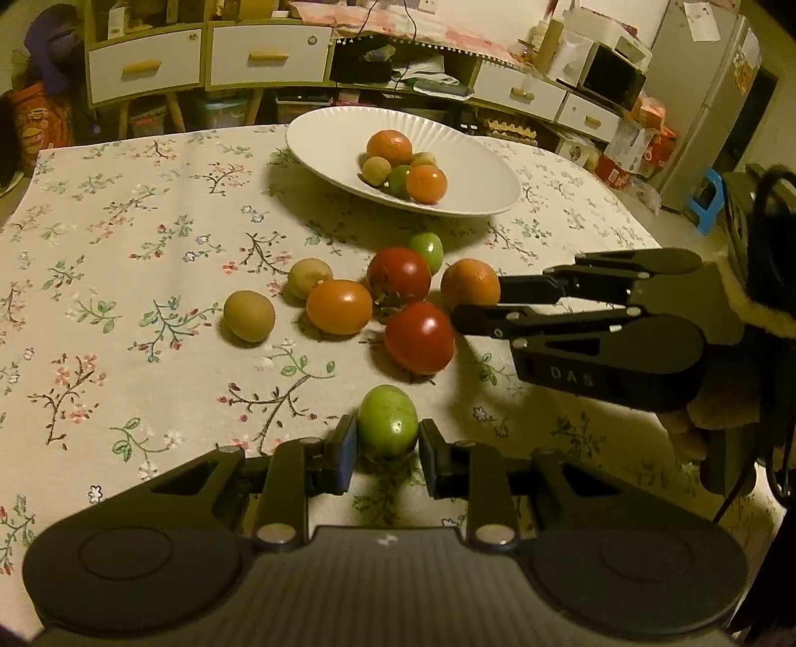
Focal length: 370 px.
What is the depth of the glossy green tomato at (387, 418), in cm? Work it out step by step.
Actual size ≈ 3.2 cm
Edge pixels: (387, 384), (389, 460)
Size in pixels = √((389 − 387)² + (460 − 384)²) = 76 px
Depth = focal length × actual size ÷ size in pixels = 370 × 3.2 ÷ 76 = 15.6 cm
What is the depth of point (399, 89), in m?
1.04
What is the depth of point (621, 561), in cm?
4.5
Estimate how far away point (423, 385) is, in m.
0.20
